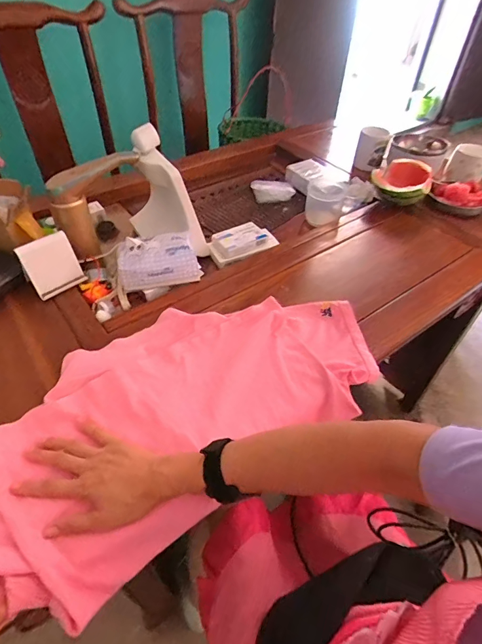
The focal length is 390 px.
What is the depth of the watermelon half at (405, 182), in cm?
99.0
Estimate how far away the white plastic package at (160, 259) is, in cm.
70.9
